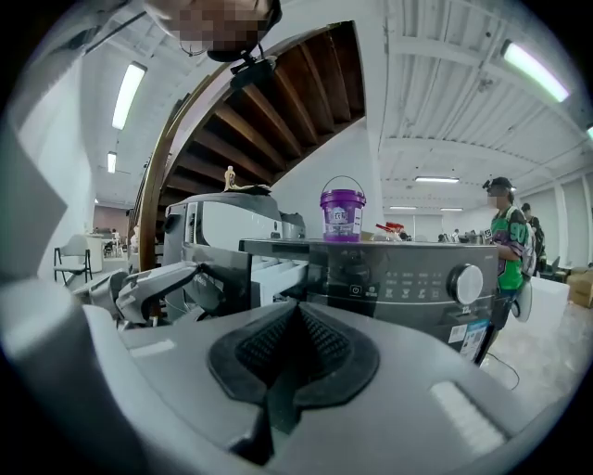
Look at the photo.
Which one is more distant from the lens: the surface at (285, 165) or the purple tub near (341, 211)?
I think the surface at (285, 165).
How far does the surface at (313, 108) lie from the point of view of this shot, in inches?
Roughly 47.8 inches.
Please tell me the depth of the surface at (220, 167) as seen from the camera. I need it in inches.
About 53.5 inches from the camera.
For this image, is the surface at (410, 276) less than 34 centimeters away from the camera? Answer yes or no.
yes
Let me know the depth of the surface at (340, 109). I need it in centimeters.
The depth is 133.7 centimeters.
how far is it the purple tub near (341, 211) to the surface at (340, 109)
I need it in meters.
Roughly 1.725 meters in a straight line.
